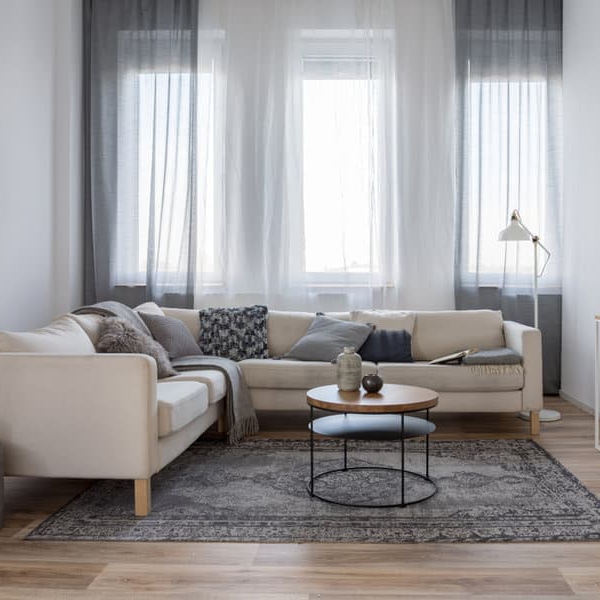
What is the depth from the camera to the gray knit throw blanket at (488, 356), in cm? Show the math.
Edges: (462, 360), (522, 360)
True size parallel to the image plane ≈ 38.7 cm
Size in the image = 522 − 462 = 60 px
Focal length ≈ 680 px
Distance = focal length × true size / size in the image = 680 × 38.7 / 60 = 438.6 cm
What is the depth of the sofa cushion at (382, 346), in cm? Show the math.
Edges: (358, 352), (411, 350)
True size parallel to the image plane ≈ 36.9 cm
Size in the image = √((411 − 358)² + (352 − 350)²) = 53 px
Distance = focal length × true size / size in the image = 680 × 36.9 / 53 = 473.4 cm
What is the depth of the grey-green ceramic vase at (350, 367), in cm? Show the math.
Edges: (348, 347), (350, 392)
True size parallel to the image plane ≈ 21.8 cm
Size in the image = √((350 − 348)² + (392 − 347)²) = 45 px
Distance = focal length × true size / size in the image = 680 × 21.8 / 45 = 329.4 cm
